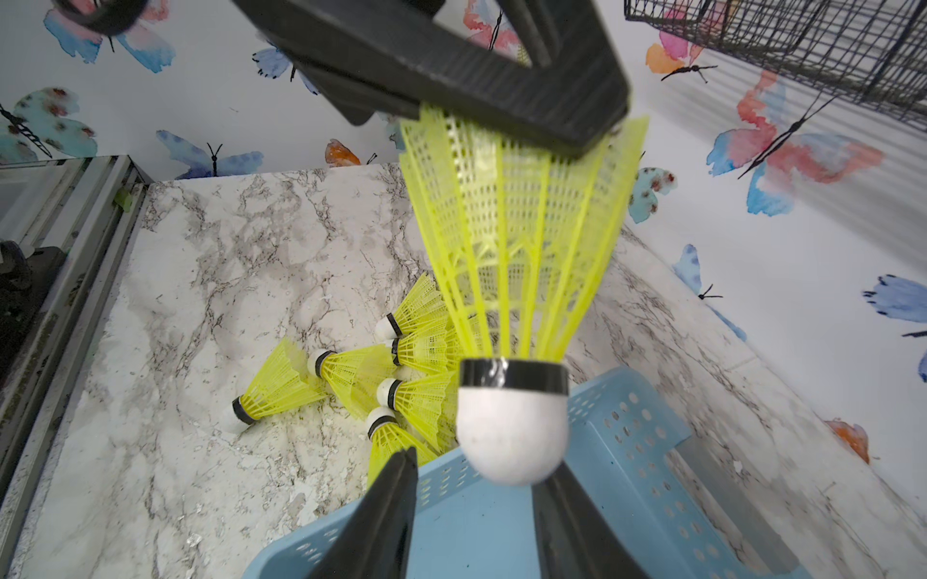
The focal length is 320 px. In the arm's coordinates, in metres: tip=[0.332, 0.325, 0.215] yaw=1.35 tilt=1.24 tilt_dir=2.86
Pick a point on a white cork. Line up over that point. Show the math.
White cork: at (512, 431)
Where the gripper would land: (467, 472)
Error right in the image ~ 0.003 m
Error up in the image ~ -0.004 m
Image right, in the arm's axes = (cos(yaw), sin(yaw)) = (cos(1.35), sin(1.35)) = (0.219, 0.976)
Image up, in the arm's axes = (-sin(yaw), cos(yaw)) = (-0.976, 0.219)
Move = error right * image right + error up * image up = 0.003 * (0.219, 0.976) + (-0.004) * (-0.976, 0.219) = (0.005, 0.002) m
New position = tip + move = (0.332, 0.325) + (0.005, 0.002) = (0.337, 0.327) m
Distance to move = sqrt(0.005**2 + 0.002**2) = 0.005 m
Lined up before moving (within 0.02 m)? 0.005 < 0.02, so yes
